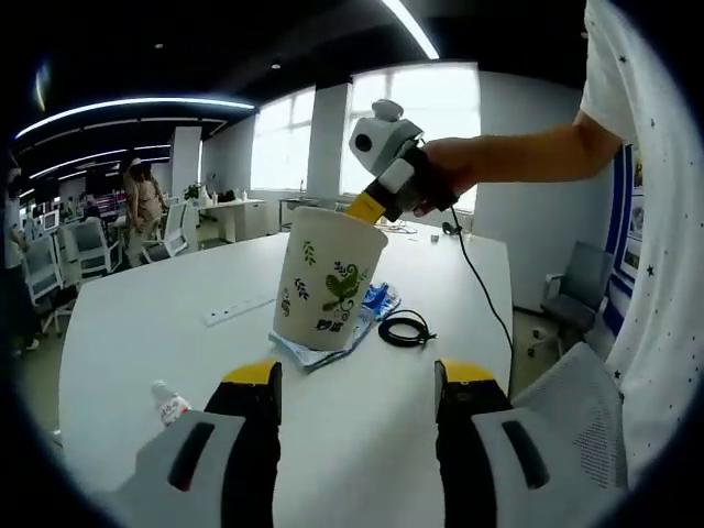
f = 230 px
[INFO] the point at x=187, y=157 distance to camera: 412.7 cm
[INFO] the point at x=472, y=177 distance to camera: 24.6 cm
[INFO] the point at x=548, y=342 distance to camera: 144.7 cm
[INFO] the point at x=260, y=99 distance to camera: 350.9 cm
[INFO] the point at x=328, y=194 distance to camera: 313.9 cm
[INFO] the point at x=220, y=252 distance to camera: 89.3 cm
